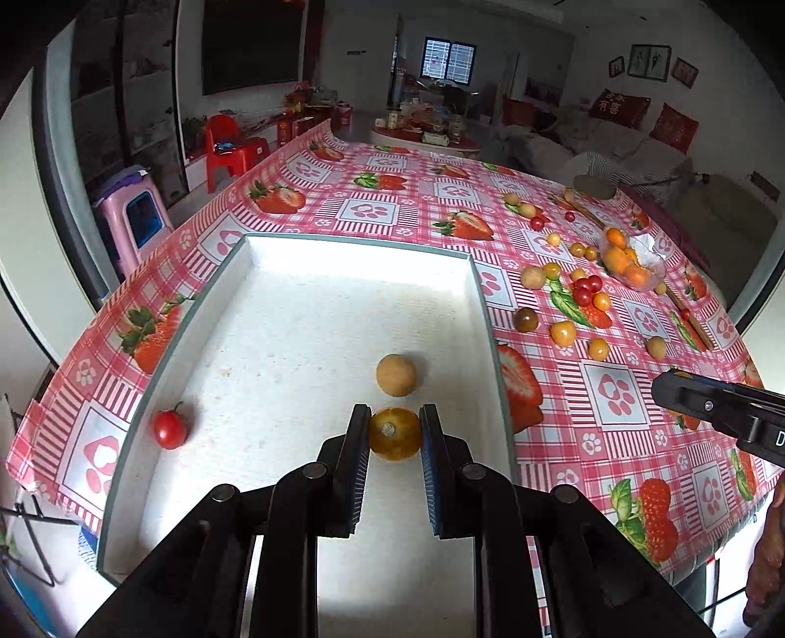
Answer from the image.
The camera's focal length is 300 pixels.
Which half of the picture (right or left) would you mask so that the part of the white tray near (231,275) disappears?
Left.
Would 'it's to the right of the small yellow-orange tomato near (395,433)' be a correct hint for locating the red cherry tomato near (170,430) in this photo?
No.
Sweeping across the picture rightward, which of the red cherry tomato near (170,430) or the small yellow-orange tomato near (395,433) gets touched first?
The red cherry tomato.
